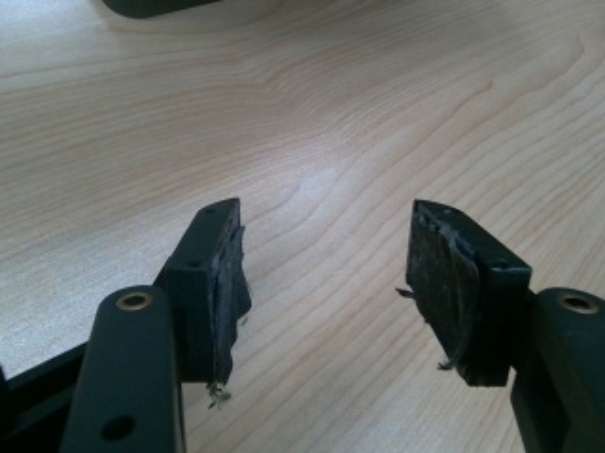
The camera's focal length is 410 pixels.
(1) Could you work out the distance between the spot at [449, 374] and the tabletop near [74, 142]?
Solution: About 6 inches.
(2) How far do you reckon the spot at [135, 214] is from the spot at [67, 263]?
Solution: 1 inch
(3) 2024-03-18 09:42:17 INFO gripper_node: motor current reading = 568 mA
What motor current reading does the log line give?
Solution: 568 mA
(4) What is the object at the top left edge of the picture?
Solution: It is a dark object with a rounded corner, mostly cut off by the edge of the photo.
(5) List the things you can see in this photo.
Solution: gripper fingers, wood-grain surface, dark object edge
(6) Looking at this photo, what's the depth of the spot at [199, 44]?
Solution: Roughly 7 inches.
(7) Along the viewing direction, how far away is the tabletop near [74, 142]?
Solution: It's about 5 inches away.
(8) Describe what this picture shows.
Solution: A black two-fingered gripper with worn, frayed pads is held open over a bare, light wood-grain surface.
